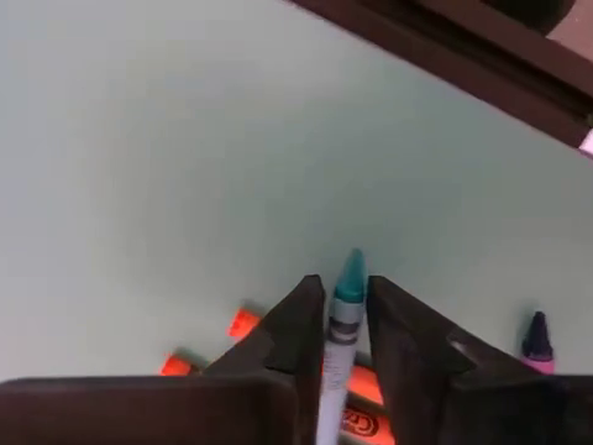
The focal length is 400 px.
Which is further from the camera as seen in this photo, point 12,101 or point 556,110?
point 12,101

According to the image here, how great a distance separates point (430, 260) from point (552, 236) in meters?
0.032

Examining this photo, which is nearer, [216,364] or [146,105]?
[216,364]

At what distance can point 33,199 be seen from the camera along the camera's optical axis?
0.119 m

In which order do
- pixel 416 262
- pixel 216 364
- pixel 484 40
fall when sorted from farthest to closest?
pixel 416 262 > pixel 484 40 > pixel 216 364

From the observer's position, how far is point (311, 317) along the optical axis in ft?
0.259

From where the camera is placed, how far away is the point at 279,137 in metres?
0.106

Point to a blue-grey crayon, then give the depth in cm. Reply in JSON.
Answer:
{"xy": [344, 313], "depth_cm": 10.1}

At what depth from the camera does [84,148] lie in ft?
0.371

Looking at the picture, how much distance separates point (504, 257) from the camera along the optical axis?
107 mm

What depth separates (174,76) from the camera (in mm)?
105

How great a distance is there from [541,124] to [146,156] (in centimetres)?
10.2

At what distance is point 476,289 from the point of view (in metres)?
0.110

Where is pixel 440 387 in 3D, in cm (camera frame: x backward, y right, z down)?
(-5.8, 2.1, 2.4)

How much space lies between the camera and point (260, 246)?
0.114 metres

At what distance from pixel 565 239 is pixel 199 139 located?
10.1cm

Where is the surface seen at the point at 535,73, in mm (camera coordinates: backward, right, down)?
(-90, 55, -34)

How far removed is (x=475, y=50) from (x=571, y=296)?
71mm
